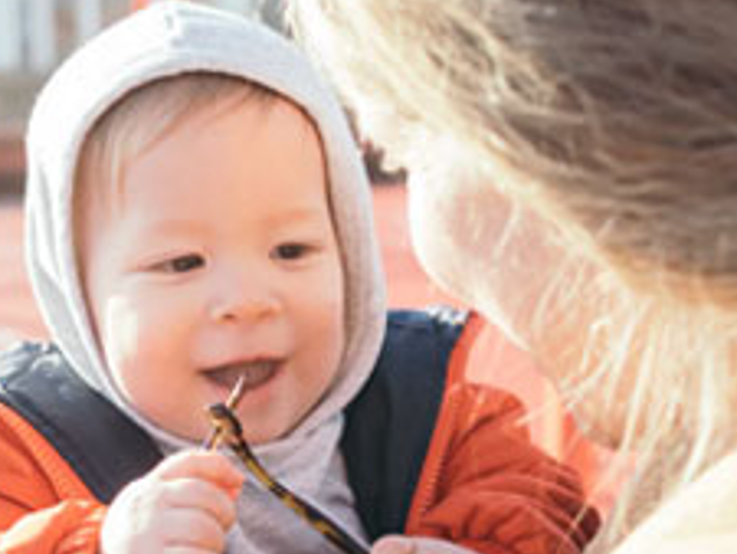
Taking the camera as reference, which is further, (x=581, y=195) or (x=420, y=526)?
(x=420, y=526)

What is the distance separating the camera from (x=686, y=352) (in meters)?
0.80

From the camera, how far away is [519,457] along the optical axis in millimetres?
1362

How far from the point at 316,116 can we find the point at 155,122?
5.7 inches

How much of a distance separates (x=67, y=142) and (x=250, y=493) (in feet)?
1.03

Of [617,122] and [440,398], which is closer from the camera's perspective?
[617,122]

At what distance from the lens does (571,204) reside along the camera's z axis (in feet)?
2.37

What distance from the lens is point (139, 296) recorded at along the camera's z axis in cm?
119

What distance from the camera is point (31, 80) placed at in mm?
18947

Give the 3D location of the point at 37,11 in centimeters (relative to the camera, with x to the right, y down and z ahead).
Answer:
(-469, -376, 2166)

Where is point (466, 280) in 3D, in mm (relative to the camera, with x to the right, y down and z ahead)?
(57, 2, 913)

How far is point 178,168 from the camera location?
1204 millimetres

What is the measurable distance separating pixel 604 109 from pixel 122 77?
2.00ft

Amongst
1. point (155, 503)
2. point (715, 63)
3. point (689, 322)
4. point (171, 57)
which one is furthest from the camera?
point (171, 57)

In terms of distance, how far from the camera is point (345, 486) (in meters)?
1.33

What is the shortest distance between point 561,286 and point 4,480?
533 millimetres

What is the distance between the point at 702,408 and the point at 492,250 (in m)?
0.15

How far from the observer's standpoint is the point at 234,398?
1.19 metres

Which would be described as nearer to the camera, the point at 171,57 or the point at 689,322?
the point at 689,322

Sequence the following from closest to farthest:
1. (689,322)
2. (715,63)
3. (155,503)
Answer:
1. (715,63)
2. (689,322)
3. (155,503)

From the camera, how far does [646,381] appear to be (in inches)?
33.7

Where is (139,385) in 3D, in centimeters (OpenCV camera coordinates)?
(-18, 9, 121)

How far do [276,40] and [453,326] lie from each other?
326 mm
